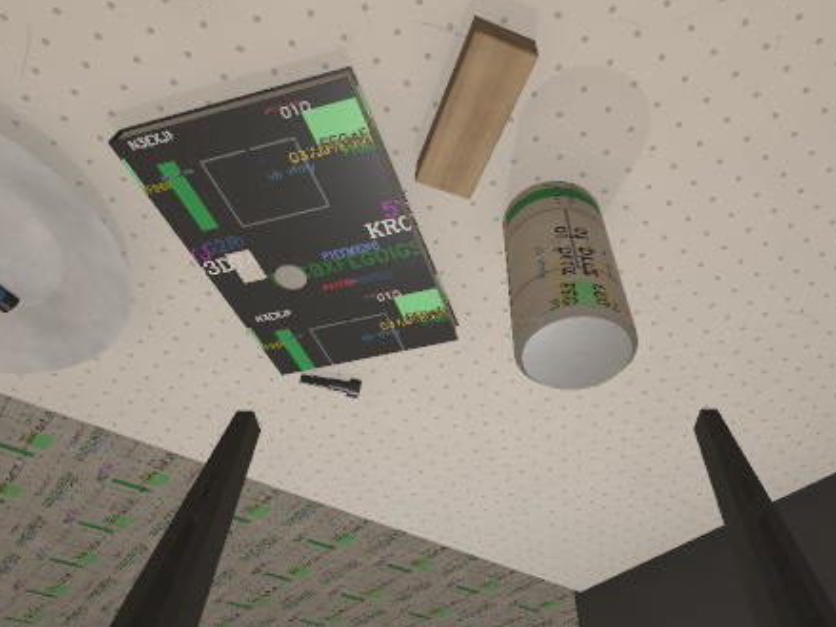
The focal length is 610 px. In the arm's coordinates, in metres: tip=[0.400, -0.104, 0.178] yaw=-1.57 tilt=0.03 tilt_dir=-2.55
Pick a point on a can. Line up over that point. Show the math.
Can: at (564, 288)
Spot straight below the gripper: (469, 64)
Gap right in the picture: about 0.048 m
Gap up in the picture: about -0.085 m
Picture right, in the arm's axes = (cos(yaw), sin(yaw)) = (cos(-1.57), sin(-1.57)) = (0.001, -1.000)
Picture up, in the arm's axes = (-sin(yaw), cos(yaw)) = (1.000, 0.001)
Move = gap right * picture right + gap up * picture up = 0.048 * (0.001, -1.000) + (-0.085) * (1.000, 0.001) = (-0.085, -0.048) m
Goal = tip + move = (0.400, -0.104) + (-0.085, -0.048) = (0.315, -0.152) m
Length of the move = sqrt((-0.085)^2 + (-0.048)^2) = 0.098 m
Lined up before the move (within 0.02 m)? 0.098 >= 0.02, so no
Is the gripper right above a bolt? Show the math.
Bolt: at (334, 384)
Spot straight below the gripper: (469, 64)
Gap right in the picture: about -0.114 m
Gap up in the picture: about -0.277 m
Picture right, in the arm's axes = (cos(yaw), sin(yaw)) = (cos(-1.57), sin(-1.57)) = (0.001, -1.000)
Picture up, in the arm's axes = (-sin(yaw), cos(yaw)) = (1.000, 0.001)
Move = gap right * picture right + gap up * picture up = -0.114 * (0.001, -1.000) + (-0.277) * (1.000, 0.001) = (-0.277, 0.114) m
Goal = tip + move = (0.400, -0.104) + (-0.277, 0.114) = (0.123, 0.010) m
Length of the move = sqrt((-0.277)^2 + 0.114^2) = 0.300 m
Lined up (within 0.02 m)? 0.300 >= 0.02, so no
